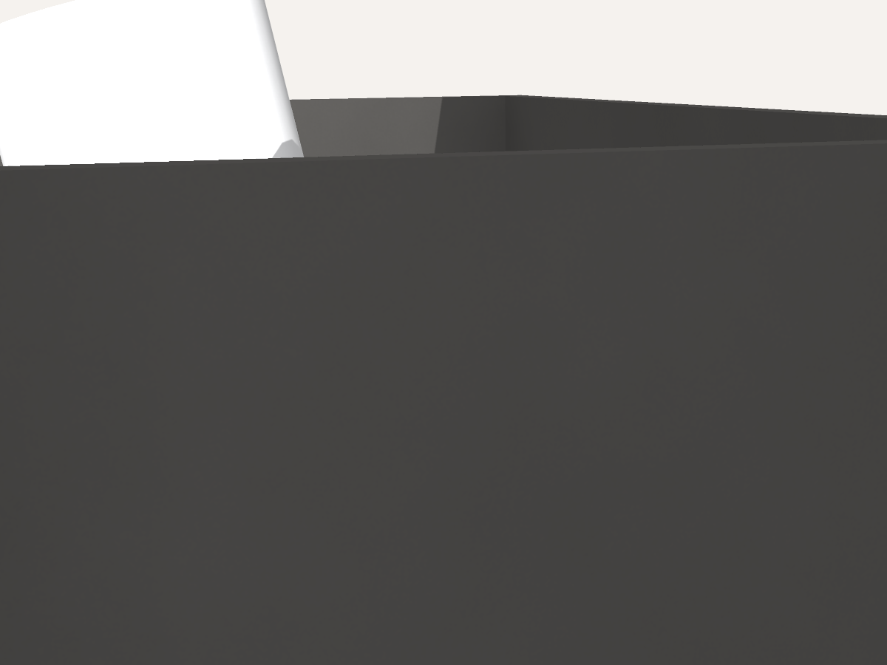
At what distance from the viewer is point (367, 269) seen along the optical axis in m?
0.243

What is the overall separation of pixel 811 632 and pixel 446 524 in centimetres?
7.1

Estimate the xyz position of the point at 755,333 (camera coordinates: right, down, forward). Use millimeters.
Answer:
(52, 0, 263)

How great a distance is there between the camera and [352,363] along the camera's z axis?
245 millimetres

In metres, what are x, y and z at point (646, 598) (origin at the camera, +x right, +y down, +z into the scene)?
(0.034, 0.045, 0.266)

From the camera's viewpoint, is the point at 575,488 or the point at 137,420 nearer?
the point at 137,420

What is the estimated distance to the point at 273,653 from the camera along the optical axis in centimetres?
24.9

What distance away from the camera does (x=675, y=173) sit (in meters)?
0.255

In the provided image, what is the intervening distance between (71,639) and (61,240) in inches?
2.38

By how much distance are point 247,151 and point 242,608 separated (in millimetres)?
230

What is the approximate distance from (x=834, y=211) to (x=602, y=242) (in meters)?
0.042

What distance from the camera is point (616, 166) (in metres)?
0.252

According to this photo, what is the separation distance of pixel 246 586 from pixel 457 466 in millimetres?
38

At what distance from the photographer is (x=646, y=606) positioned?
266 millimetres

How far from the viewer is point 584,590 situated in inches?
10.32

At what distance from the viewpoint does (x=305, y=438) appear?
244mm

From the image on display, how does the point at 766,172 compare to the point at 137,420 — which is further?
the point at 766,172

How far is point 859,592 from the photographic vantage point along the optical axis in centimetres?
27.7

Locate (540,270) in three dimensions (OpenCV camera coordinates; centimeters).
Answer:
(1.5, -1.0, 25.1)

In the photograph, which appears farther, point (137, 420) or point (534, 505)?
point (534, 505)

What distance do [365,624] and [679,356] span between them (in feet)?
0.220
